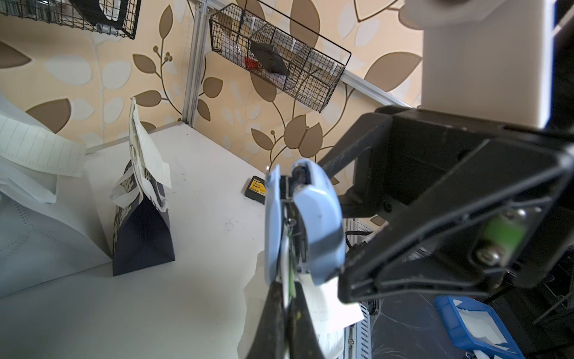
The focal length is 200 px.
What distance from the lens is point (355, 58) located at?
0.60 meters

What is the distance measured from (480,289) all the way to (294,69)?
0.63m

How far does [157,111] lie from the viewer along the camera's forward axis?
0.71 m

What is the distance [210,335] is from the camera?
0.35 meters

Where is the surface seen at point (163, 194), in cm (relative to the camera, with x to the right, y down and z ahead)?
(-24.1, 2.8, 39.1)

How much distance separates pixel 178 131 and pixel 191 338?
635 mm

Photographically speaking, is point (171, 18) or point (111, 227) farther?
point (171, 18)

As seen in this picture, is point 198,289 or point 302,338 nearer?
point 302,338

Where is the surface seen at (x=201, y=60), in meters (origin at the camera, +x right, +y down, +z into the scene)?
(-0.314, -0.408, 0.738)

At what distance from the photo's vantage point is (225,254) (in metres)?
0.47

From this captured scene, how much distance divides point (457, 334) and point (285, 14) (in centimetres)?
98.2

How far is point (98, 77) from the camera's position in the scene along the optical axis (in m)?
0.49

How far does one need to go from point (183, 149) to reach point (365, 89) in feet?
2.02

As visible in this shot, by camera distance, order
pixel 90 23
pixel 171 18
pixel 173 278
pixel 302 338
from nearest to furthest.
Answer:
pixel 302 338 < pixel 90 23 < pixel 173 278 < pixel 171 18

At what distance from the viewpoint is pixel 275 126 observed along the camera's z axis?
77.2 cm

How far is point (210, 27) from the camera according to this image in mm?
534

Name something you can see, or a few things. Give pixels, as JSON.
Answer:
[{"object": "light-blue stapler", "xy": [304, 217]}, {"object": "receipt", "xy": [329, 308]}]

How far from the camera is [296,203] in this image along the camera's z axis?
8.6 cm
